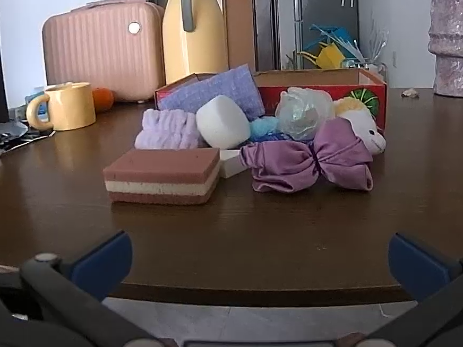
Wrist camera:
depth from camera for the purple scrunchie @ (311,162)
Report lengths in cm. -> 35.8 cm.
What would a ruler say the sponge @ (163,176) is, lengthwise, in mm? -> 112 mm.
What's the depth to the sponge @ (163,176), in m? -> 0.347 m.
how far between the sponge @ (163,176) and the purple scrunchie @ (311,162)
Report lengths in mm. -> 135 mm.
